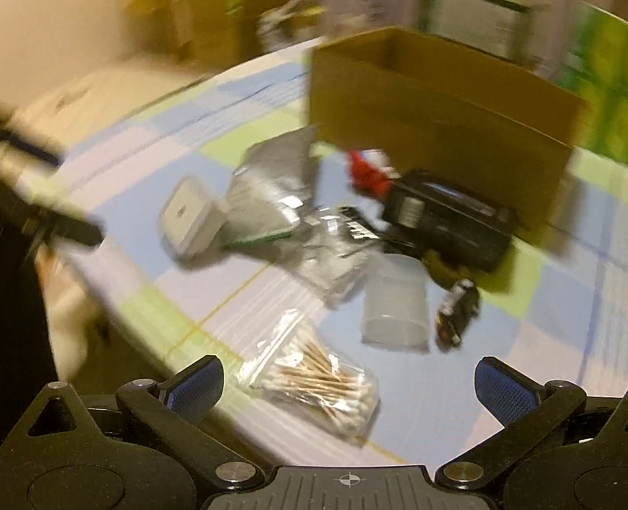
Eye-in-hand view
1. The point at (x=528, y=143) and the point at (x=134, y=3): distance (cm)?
The distance of the point at (x=528, y=143) from the point at (x=134, y=3) is about 172.1 cm.
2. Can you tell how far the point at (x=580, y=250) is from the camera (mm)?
The distance from the camera to the point at (x=580, y=250) is 381 mm.
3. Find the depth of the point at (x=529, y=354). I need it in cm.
Seen from the camera, the point at (x=529, y=354) lies at a depth of 28.7 cm.
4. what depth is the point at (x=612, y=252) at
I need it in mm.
The point at (x=612, y=252) appears at a camera distance of 383 mm.
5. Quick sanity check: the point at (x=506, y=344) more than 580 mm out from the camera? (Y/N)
N
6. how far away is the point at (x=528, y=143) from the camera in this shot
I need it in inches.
In camera coordinates, the point at (x=528, y=143) has a depth of 12.6 in.
